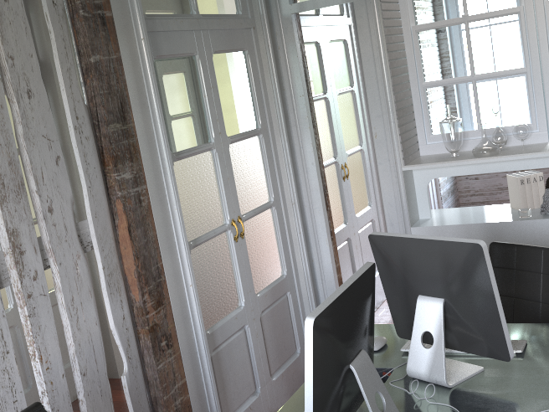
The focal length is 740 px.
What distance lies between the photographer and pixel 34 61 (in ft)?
8.62

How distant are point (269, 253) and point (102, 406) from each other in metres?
1.51

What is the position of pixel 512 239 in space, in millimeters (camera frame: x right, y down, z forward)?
(1263, 175, 3894)

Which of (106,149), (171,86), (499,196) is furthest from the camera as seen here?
(499,196)

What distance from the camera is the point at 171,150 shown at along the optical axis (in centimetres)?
335

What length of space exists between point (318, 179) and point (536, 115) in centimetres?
127

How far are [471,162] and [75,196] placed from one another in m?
2.52

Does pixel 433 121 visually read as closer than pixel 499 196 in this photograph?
Yes

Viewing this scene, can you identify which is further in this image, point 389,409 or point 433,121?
point 433,121

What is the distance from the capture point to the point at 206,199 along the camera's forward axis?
357 cm

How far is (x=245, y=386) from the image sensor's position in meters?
3.76

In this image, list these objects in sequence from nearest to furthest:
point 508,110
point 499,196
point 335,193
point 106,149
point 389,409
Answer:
1. point 389,409
2. point 106,149
3. point 508,110
4. point 335,193
5. point 499,196

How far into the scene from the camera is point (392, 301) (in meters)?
2.63

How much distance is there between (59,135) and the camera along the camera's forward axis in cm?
479

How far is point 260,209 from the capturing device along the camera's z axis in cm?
402

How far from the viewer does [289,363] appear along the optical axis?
4191 millimetres

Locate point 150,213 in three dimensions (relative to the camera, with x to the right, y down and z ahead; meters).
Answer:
(-0.51, 0.03, 3.08)

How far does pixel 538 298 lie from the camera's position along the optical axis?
3.11 metres

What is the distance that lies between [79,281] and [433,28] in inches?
98.2

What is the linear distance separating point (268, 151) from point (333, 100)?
1.08 meters

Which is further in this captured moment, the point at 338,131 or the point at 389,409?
the point at 338,131

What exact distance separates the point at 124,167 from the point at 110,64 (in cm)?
40

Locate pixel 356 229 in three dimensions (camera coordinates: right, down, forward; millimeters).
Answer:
(585, 163, 5242)
